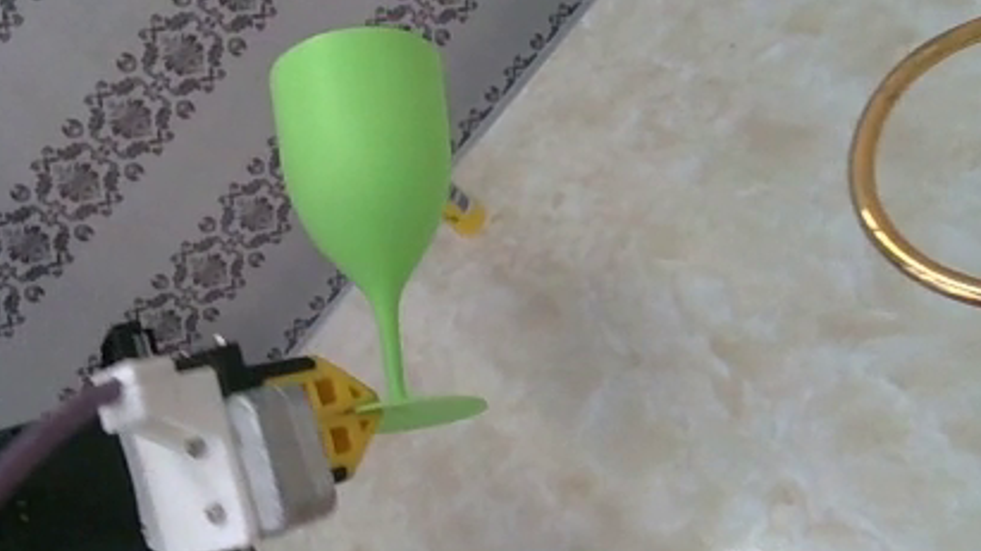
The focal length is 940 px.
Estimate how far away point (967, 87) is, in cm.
51.2
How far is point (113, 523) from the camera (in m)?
0.314
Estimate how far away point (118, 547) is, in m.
0.318
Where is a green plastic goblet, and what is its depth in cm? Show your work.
Pixel: (361, 103)
Edges: (350, 30), (401, 430)
Span in the image = √((401 - 350)² + (430 - 30)²) = 403 px
Actual span ≈ 17.6 cm
Depth = focal length × actual span / span in the image = 940 × 17.6 / 403 = 41.1 cm
